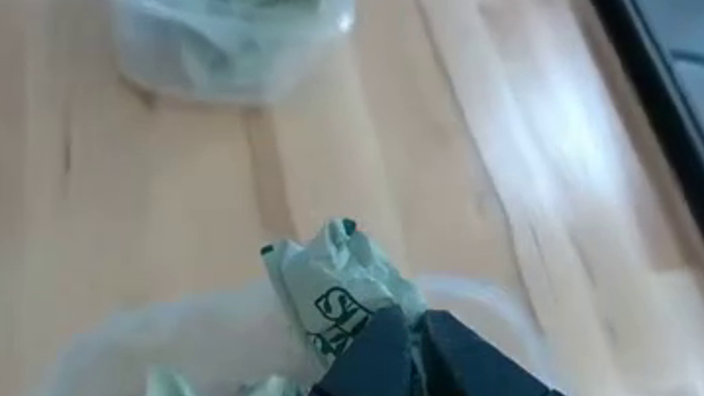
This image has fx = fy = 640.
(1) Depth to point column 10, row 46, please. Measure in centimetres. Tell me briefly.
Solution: Its depth is about 22.7cm.
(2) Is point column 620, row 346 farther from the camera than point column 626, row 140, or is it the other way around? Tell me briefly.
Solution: Probably point column 626, row 140.
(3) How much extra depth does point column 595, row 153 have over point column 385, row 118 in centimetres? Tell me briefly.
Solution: I'd say 4.8cm.
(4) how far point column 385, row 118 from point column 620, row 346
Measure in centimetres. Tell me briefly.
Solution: Roughly 14.1cm in a straight line.
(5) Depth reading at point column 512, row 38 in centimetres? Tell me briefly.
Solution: Roughly 35.1cm from the viewpoint.
